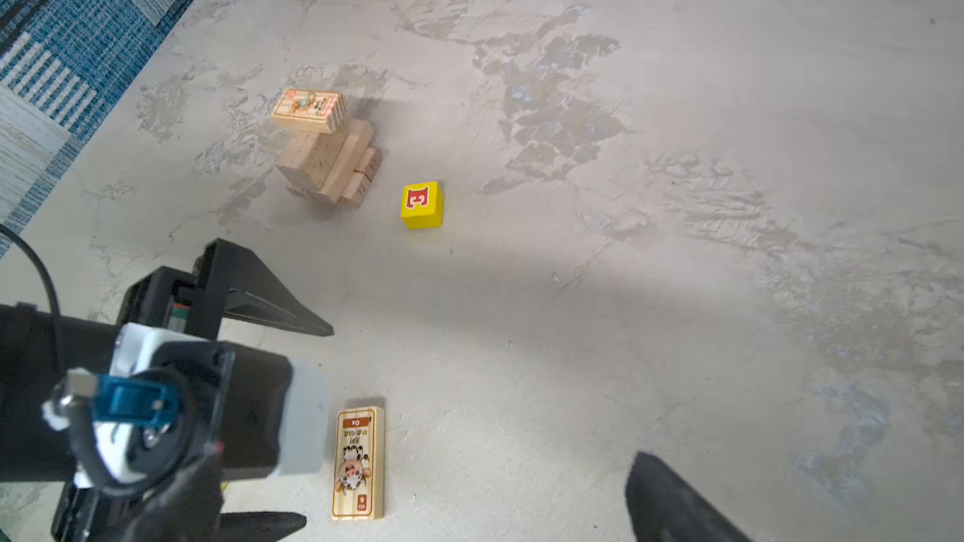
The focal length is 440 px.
Which has the lower depth value, the flat ox-picture block seen at (359,465) or the tower seen at (330,159)?
a: the tower
b: the flat ox-picture block

b: the flat ox-picture block

Before I pick it up, is the flat ox-picture block seen at (359,465) wider than 60 mm?
a: No
b: Yes

a: No

Next, the distance between the tower seen at (330,159) and the flat ox-picture block seen at (359,465).
a: 221 mm
b: 149 mm
c: 330 mm
d: 100 mm

a: 221 mm

